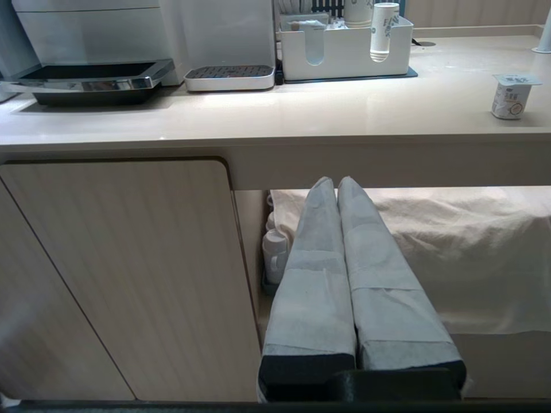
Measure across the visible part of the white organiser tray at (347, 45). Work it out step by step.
Actual size ≈ 9.6 cm
Endpoints: (346, 28), (350, 76)
Apparent size = sqrt((350 - 346)^2 + (76 - 28)^2) = 48 px
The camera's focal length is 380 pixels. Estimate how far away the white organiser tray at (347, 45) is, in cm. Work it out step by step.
Depth = focal length * actual size / apparent size = 380 * 9.6 / 48 = 76.0 cm
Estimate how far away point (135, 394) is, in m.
1.109
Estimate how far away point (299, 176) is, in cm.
63.9
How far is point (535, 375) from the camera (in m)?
1.014
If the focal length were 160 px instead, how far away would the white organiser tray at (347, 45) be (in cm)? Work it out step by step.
Depth = focal length * actual size / apparent size = 160 * 9.6 / 48 = 32.0 cm
